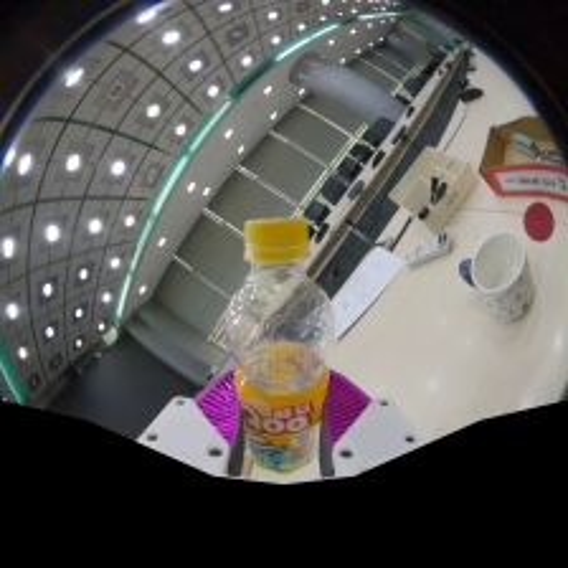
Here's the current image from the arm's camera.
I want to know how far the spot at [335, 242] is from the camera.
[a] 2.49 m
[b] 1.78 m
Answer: b
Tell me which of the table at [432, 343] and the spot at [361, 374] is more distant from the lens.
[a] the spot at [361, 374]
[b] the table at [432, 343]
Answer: a
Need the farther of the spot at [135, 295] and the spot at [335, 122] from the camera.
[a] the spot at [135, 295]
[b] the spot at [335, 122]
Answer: b
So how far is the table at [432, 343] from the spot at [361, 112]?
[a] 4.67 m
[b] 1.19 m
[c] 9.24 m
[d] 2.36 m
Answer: a
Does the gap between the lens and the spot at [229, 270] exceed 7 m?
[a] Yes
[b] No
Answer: b
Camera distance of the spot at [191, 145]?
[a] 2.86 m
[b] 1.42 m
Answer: a
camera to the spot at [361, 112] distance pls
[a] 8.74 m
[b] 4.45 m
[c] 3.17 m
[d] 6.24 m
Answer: c
